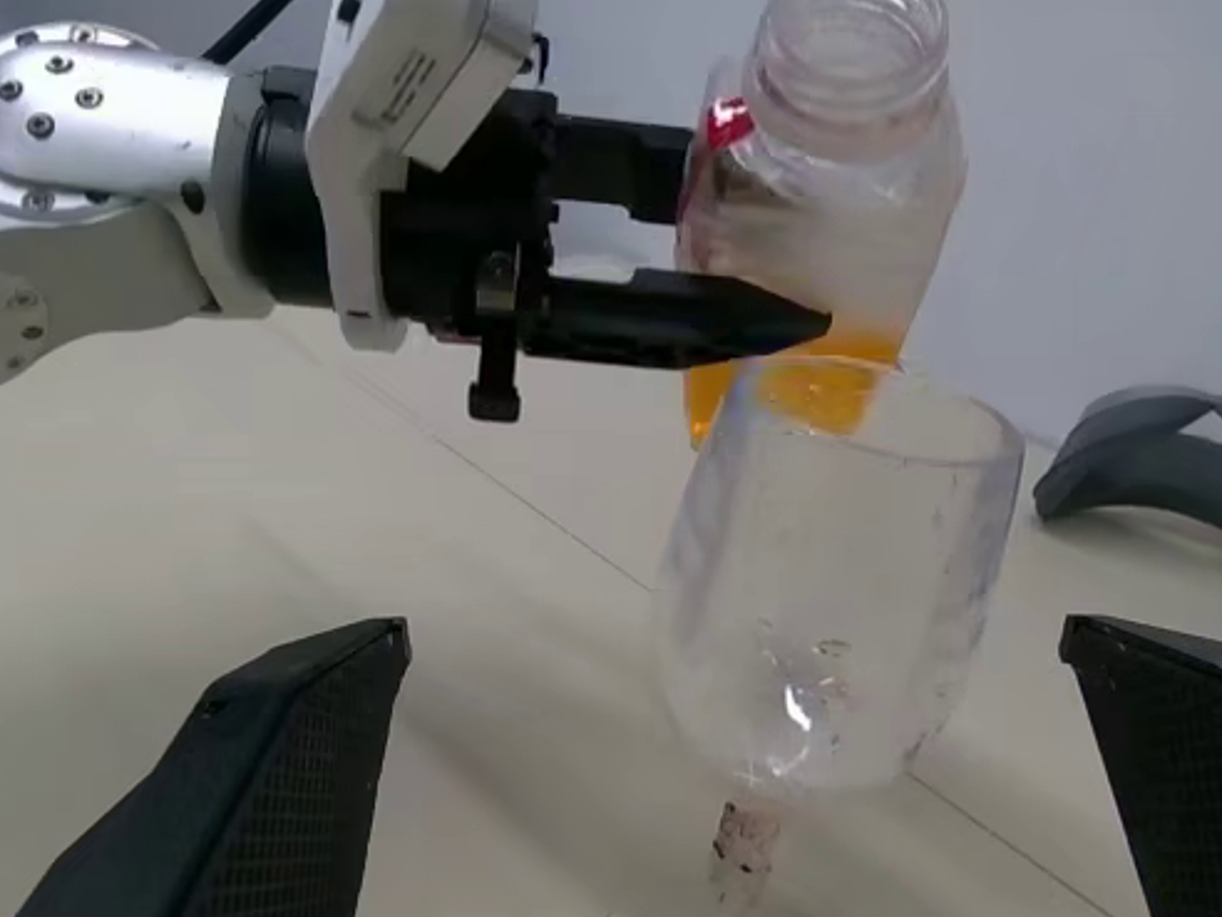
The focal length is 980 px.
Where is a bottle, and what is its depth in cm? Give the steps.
Position in the image: (825, 182)
Edges: (704, 113), (962, 184)
Size in the image = √((962 - 704)² + (184 - 113)²) = 268 px
True size ≈ 6.4 cm
Distance from the camera = focal length × true size / size in the image = 980 × 6.4 / 268 = 23.4 cm
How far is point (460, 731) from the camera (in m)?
0.34
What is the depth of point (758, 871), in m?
0.26
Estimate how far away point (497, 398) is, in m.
0.26
